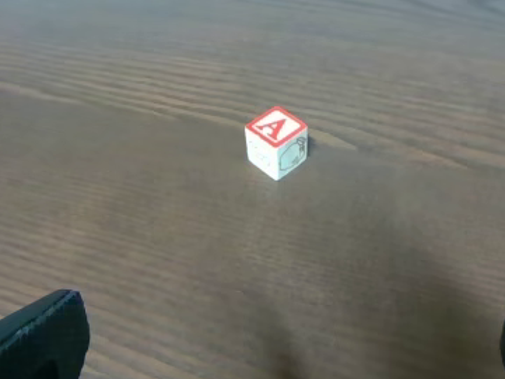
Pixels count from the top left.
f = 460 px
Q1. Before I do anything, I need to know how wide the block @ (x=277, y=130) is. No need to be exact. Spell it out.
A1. Forty-two millimetres

